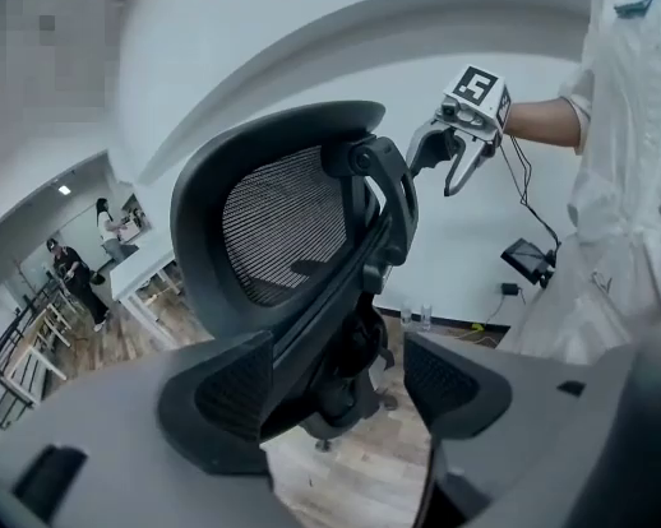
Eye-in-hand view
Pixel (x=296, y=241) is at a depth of 16.2 cm.
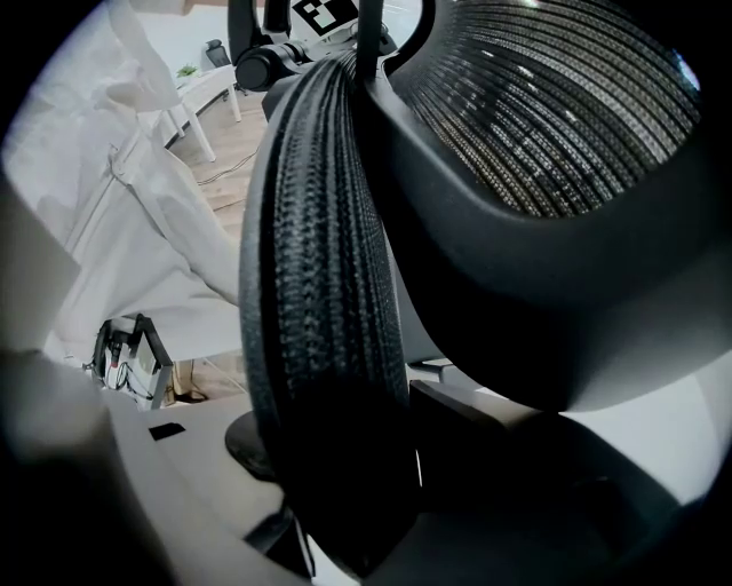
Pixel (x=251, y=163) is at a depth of 113.9 cm.
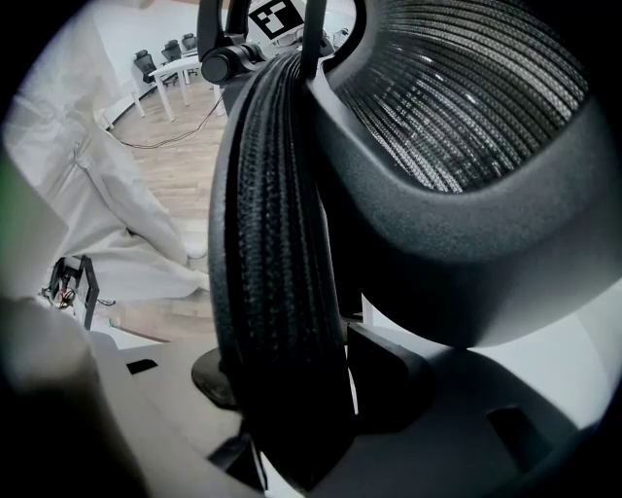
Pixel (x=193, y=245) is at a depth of 87.8 cm.
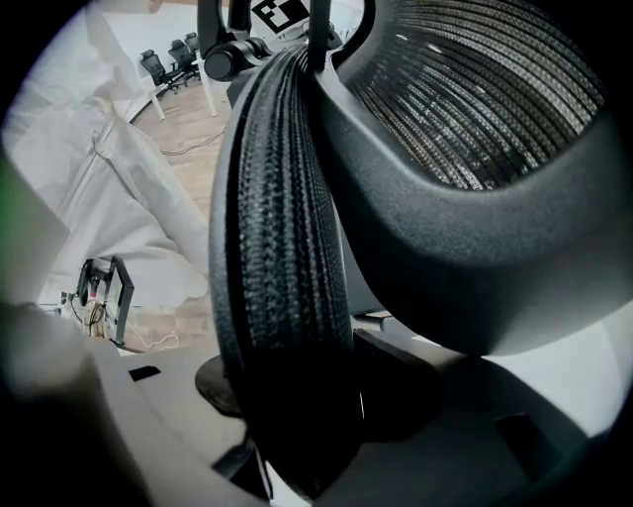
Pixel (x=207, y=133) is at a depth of 115.6 cm.
